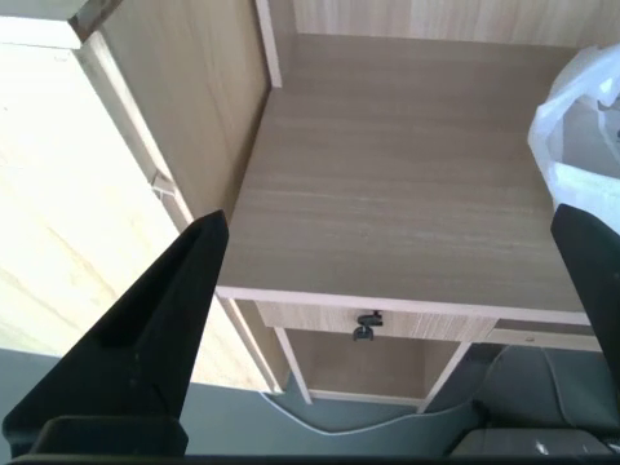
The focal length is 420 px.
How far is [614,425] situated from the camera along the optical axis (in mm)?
967

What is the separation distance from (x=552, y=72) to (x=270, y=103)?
0.434 m

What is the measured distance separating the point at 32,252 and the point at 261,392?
2.238 ft

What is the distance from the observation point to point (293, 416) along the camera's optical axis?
105.0 centimetres

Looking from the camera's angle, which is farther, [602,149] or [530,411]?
[530,411]

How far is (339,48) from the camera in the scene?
693mm

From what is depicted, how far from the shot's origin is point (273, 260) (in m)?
0.469

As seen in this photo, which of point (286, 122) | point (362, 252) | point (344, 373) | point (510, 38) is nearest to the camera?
point (362, 252)

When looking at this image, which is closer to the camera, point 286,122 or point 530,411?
point 286,122

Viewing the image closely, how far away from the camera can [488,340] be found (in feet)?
1.777

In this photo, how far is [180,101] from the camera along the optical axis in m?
0.412

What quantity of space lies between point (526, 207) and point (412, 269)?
169 millimetres

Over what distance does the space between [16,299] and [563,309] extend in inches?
31.75

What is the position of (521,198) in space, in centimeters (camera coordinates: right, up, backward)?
(25.6, 4.1, -50.0)

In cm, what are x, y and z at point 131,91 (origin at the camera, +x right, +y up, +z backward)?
(-13.4, 10.6, -33.7)

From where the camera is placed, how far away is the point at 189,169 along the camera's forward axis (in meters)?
0.445

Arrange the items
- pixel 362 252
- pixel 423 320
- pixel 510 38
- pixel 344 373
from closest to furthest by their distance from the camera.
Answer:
pixel 362 252 → pixel 423 320 → pixel 510 38 → pixel 344 373

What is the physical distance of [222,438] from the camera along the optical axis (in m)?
1.034

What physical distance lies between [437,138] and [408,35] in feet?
0.766

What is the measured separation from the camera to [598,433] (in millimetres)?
962

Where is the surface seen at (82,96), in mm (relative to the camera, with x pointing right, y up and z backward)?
(-163, 97, -323)

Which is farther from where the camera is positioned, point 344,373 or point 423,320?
point 344,373

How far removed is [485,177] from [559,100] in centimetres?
11.9
